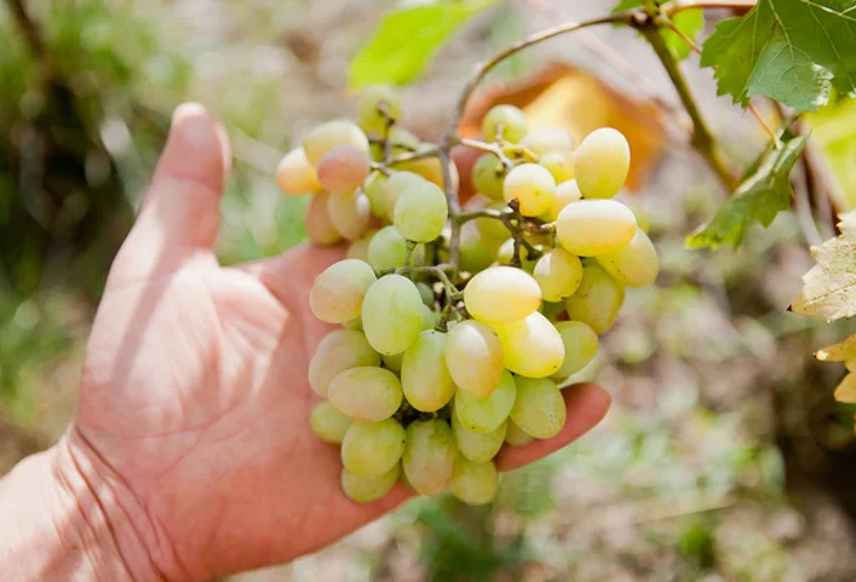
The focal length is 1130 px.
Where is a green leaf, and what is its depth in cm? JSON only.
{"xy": [753, 197], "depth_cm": 39.7}
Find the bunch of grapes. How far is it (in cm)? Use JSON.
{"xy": [457, 290], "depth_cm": 39.1}
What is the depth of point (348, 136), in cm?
42.4
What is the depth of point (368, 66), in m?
0.54
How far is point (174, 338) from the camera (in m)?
0.47
